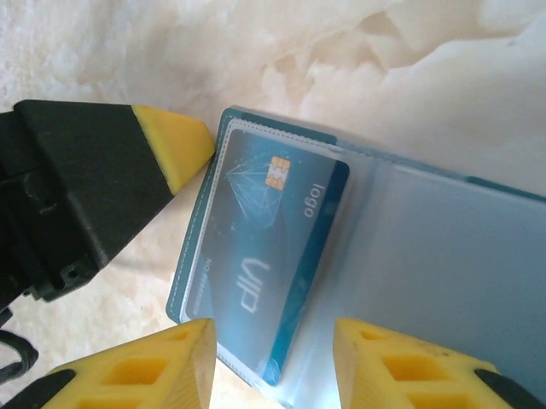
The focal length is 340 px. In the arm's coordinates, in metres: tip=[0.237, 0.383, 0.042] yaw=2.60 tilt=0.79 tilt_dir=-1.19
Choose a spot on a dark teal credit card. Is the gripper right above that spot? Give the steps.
Dark teal credit card: at (265, 256)
Spot straight below the gripper: (325, 310)
Offset right in the picture: about -0.022 m
Offset up in the picture: about 0.017 m
Picture right, in the arm's axes = (cos(yaw), sin(yaw)) = (cos(2.60), sin(2.60)) = (-0.857, 0.516)
Picture up, in the arm's axes = (-sin(yaw), cos(yaw)) = (-0.516, -0.857)
Move = offset right * picture right + offset up * picture up = -0.022 * (-0.857, 0.516) + 0.017 * (-0.516, -0.857) = (0.010, -0.026) m
Target = tip + move = (0.237, 0.383) + (0.010, -0.026) = (0.247, 0.357) m
Distance to move = sqrt(0.010^2 + (-0.026)^2) = 0.028 m
Lined up (within 0.02 m)? 0.028 >= 0.02, so no
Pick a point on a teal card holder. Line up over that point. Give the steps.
Teal card holder: at (444, 256)
Spot straight below the gripper: (325, 310)
Offset right in the picture: about 0.037 m
Offset up in the picture: about 0.021 m
Picture right, in the arm's axes = (cos(yaw), sin(yaw)) = (cos(2.60), sin(2.60)) = (-0.857, 0.516)
Picture up, in the arm's axes = (-sin(yaw), cos(yaw)) = (-0.516, -0.857)
Move = offset right * picture right + offset up * picture up = 0.037 * (-0.857, 0.516) + 0.021 * (-0.516, -0.857) = (-0.043, 0.001) m
Target = tip + move = (0.237, 0.383) + (-0.043, 0.001) = (0.194, 0.384) m
Distance to move = sqrt((-0.043)^2 + 0.001^2) = 0.043 m
Lined up already (within 0.02 m)? 0.043 >= 0.02, so no
